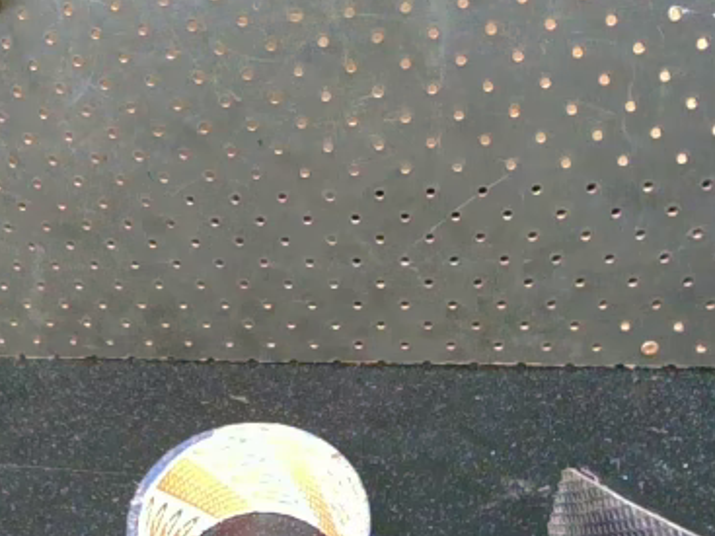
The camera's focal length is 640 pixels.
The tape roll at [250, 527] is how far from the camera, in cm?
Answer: 27.6 centimetres
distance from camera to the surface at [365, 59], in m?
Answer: 0.308 metres
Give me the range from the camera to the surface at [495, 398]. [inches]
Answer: 13.8 inches
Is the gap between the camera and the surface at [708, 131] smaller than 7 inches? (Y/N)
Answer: N
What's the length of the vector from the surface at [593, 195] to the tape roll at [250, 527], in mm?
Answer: 226 millimetres
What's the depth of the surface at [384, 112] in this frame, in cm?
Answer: 31.8 centimetres
